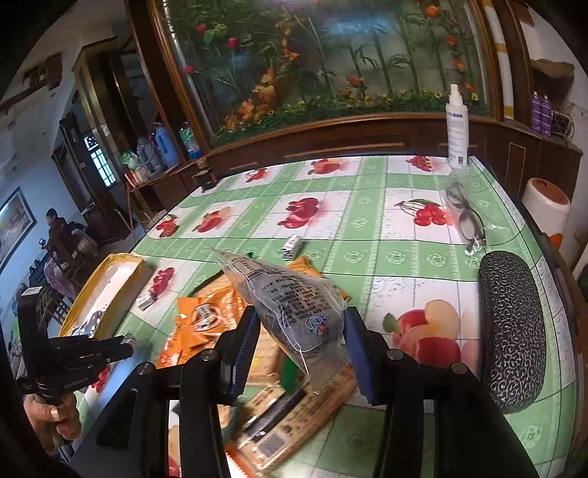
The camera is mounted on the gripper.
### Give me the depth of the spot at (181, 91).
Options: 1053 mm | 2264 mm | 4866 mm
1053 mm

### Give me the depth of the spot at (371, 397).
Options: 99 mm | 61 mm
61 mm

### Give me the depth of the spot at (268, 432).
Options: 127 mm | 81 mm | 52 mm
127 mm

### Give me the depth of the spot at (128, 192).
Options: 7484 mm | 1764 mm | 3633 mm | 856 mm
1764 mm

### Give me the depth of the spot at (231, 66).
Options: 489 mm | 952 mm
952 mm

### Give me the depth of the spot at (266, 236).
Options: 347 mm | 677 mm
347 mm

### camera to the spot at (188, 211) distance pls
Options: 546 mm | 143 mm | 73 mm | 279 mm
546 mm

